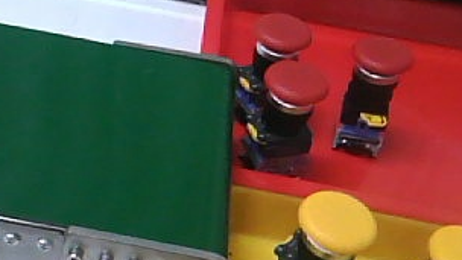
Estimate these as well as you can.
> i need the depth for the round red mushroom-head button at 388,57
about 0.467 metres
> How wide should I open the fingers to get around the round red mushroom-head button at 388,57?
about 0.036 metres
